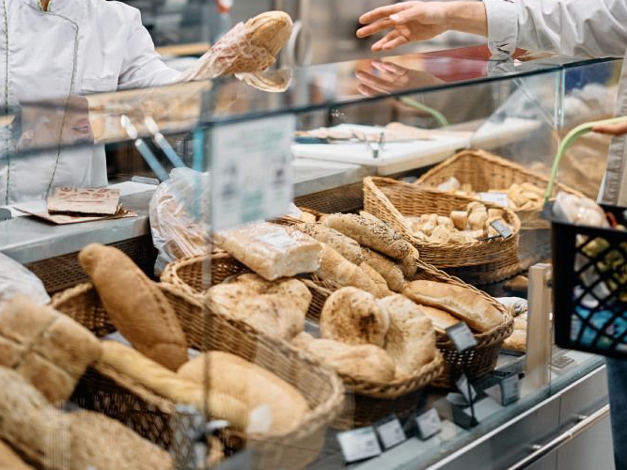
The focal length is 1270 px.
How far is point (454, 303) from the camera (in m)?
2.885
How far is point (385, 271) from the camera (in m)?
2.969
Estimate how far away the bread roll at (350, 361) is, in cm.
240.2
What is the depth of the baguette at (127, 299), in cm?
225.0
